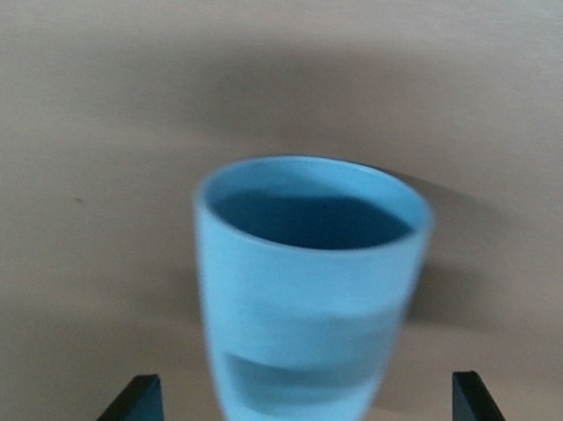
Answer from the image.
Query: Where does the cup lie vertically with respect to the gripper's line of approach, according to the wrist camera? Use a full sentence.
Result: From the hand camera's perspective, the cup is offset from the gripper centerline by 18 millimeters up.
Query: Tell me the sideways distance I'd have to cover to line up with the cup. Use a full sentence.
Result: The lateral offset of the cup from the gripper fingertips is 7 millimeters right.
